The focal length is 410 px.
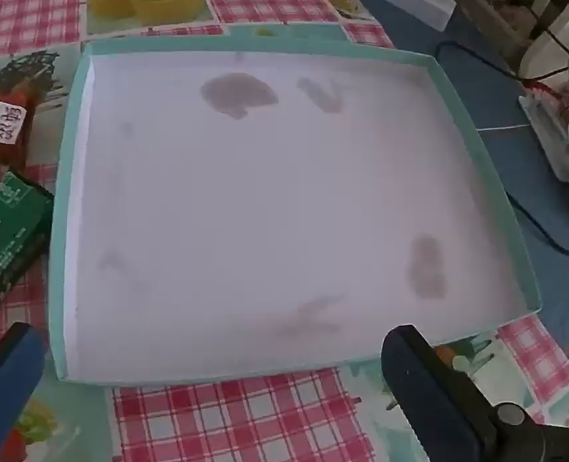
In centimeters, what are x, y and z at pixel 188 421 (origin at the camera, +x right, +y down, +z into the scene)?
(-4.4, 9.5, 18.2)

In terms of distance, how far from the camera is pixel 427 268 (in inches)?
9.99

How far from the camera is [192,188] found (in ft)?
0.785

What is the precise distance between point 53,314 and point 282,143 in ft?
0.586

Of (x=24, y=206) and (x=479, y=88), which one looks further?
(x=479, y=88)

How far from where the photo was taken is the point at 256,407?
19.4 cm

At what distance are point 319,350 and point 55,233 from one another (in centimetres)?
15.1

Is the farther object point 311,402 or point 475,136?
point 475,136

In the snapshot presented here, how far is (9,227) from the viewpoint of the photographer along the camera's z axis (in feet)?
0.586

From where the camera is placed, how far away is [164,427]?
0.177 meters

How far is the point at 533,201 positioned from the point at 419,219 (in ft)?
0.468

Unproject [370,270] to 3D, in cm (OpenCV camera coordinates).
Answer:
(5.2, 2.4, 24.3)

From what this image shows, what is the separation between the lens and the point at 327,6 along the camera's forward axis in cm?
36.7

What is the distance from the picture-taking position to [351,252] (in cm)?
24.6

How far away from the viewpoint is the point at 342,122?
293 millimetres

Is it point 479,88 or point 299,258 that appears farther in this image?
point 479,88

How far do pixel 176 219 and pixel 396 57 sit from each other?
228 mm
